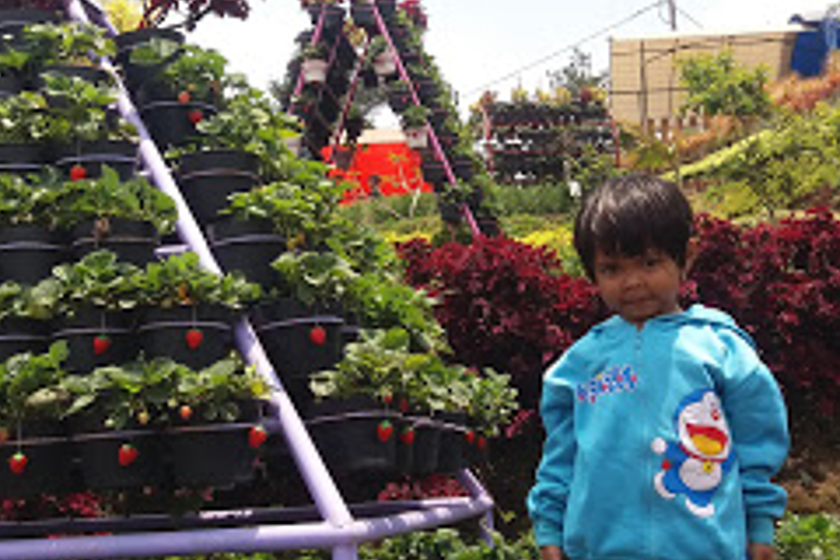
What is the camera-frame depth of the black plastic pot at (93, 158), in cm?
441.0
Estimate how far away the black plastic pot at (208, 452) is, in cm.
349.0
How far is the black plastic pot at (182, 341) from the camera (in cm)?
368.0
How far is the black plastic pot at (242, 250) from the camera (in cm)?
421.5
